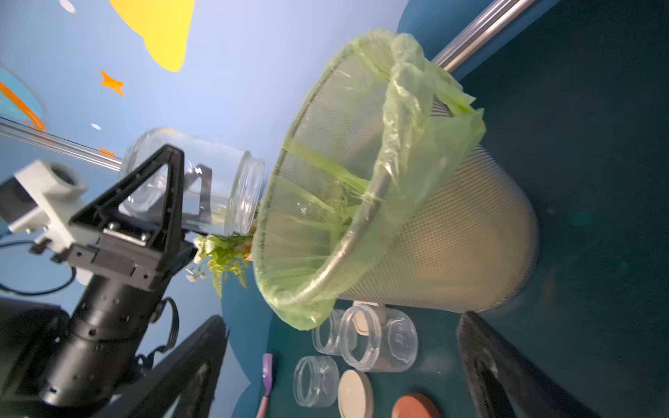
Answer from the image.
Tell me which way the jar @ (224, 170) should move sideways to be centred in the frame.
Right.

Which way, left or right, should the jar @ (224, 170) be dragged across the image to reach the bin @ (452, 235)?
Right.

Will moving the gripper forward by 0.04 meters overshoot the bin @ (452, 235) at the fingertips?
No.

